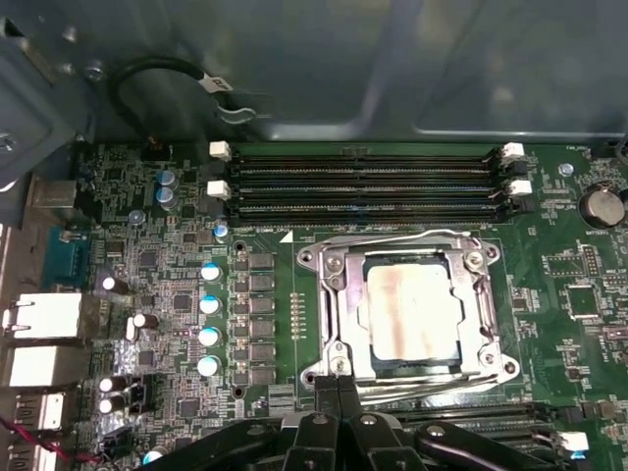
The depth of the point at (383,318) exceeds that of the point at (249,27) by 3.9 cm.
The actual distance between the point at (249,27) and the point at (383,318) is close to 13.0 cm.
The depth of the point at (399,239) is 19.3 cm.
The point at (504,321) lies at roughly 18.9 cm from the camera.
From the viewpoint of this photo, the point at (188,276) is 18.2 cm away.
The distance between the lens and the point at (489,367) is 17.5 cm.
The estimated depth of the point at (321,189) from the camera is 19.8 cm.
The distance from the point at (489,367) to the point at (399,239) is 7.1 cm.
